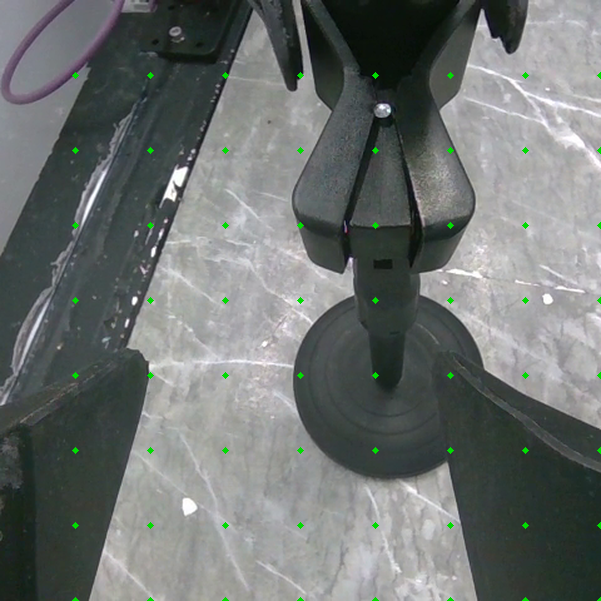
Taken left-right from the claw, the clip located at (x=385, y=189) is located 23 mm to the right.
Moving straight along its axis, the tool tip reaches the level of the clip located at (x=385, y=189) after 11 mm.
